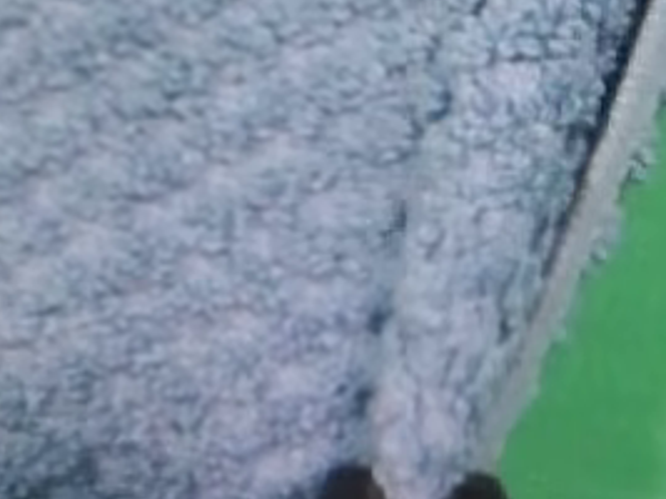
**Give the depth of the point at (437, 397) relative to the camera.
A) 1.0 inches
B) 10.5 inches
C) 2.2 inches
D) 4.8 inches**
D

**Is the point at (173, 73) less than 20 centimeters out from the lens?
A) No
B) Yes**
B

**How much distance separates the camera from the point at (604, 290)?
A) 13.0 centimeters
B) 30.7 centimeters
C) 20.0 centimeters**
A

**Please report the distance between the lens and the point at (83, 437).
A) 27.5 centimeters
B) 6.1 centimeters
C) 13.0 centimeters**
C

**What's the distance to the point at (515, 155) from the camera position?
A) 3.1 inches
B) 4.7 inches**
B

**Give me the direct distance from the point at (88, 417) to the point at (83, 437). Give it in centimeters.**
0.2 centimeters

